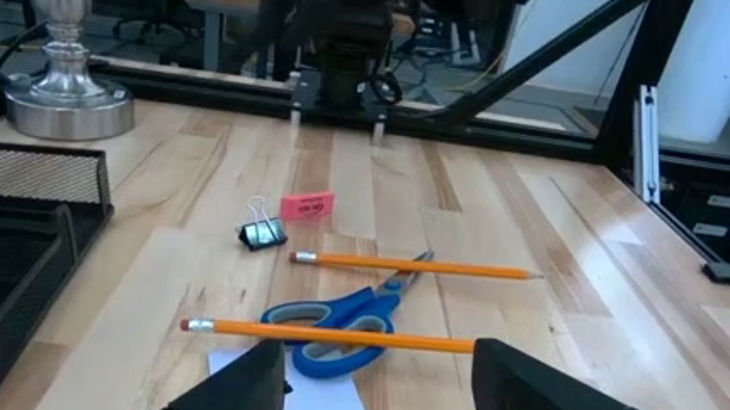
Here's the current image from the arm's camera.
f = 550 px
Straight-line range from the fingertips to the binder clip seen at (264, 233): 33.1 centimeters.
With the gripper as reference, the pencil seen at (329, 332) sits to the left.
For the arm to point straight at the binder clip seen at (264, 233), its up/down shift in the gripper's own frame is 6.4 centimeters down.
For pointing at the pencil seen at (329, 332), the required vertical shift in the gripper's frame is down.
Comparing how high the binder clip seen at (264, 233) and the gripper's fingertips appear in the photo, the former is higher.
